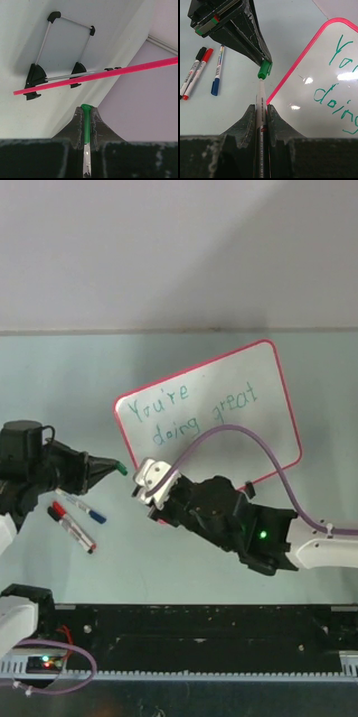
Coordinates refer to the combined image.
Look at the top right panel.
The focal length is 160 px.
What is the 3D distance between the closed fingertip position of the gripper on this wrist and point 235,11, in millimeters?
96

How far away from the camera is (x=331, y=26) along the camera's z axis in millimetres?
226

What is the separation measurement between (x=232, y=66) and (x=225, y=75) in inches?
1.24

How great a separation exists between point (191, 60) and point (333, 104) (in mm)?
312

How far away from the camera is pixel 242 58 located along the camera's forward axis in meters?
0.413

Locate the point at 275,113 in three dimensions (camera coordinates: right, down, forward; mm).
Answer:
(5, 19, 122)

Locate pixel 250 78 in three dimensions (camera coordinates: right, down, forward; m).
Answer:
(-0.047, -0.027, 0.395)

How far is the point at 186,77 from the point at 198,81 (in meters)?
0.027

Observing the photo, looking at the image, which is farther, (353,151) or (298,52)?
(298,52)

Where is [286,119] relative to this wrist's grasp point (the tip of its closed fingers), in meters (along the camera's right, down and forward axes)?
(0.035, 0.033, 0.116)

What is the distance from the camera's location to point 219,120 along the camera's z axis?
1.065ft

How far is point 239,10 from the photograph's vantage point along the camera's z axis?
15.1 centimetres

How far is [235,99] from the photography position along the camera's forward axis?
0.357 metres

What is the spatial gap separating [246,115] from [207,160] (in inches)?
3.41

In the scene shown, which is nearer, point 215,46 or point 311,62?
point 311,62

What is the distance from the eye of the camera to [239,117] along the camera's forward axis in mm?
343

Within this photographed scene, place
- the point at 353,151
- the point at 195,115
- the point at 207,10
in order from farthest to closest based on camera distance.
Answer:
1. the point at 195,115
2. the point at 207,10
3. the point at 353,151

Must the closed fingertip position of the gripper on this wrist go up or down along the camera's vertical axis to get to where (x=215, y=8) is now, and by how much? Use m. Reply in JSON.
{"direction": "up", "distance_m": 0.095}

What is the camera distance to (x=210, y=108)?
32.9 cm

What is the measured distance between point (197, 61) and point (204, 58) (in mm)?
20

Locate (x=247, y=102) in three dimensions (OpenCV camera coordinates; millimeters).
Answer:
(-50, 31, 364)

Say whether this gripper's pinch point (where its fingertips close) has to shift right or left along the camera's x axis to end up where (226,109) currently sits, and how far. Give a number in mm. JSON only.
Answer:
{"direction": "left", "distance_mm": 84}

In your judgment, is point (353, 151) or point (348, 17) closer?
point (353, 151)

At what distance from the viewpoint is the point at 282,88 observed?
0.836 feet

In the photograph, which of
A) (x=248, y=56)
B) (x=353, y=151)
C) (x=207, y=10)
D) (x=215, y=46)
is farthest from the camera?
(x=215, y=46)

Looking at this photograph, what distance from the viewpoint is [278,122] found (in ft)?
0.339

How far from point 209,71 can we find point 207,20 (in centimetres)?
22.3
